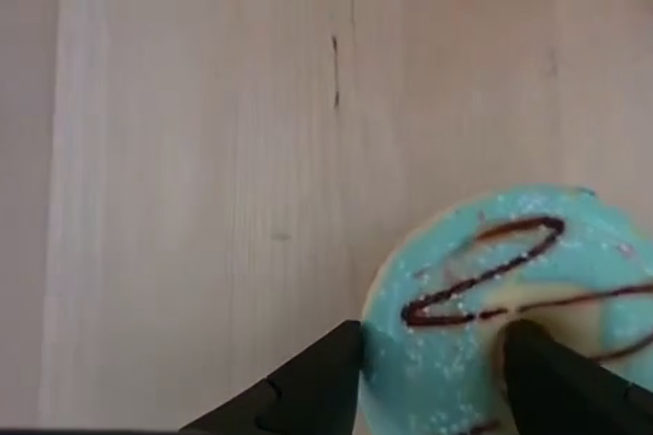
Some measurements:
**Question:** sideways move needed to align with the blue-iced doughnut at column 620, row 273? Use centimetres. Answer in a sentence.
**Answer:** The off-center distance of the blue-iced doughnut at column 620, row 273 from the gripper centerline is 4.2 cm right.

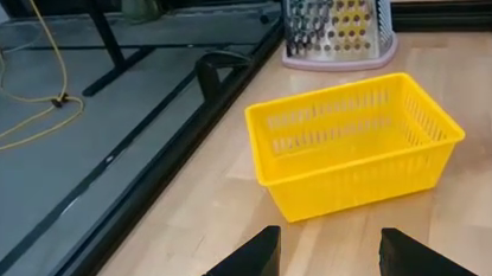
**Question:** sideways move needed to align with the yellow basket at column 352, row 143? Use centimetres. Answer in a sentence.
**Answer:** The off-center distance of the yellow basket at column 352, row 143 from the gripper centerline is 4.7 cm right.

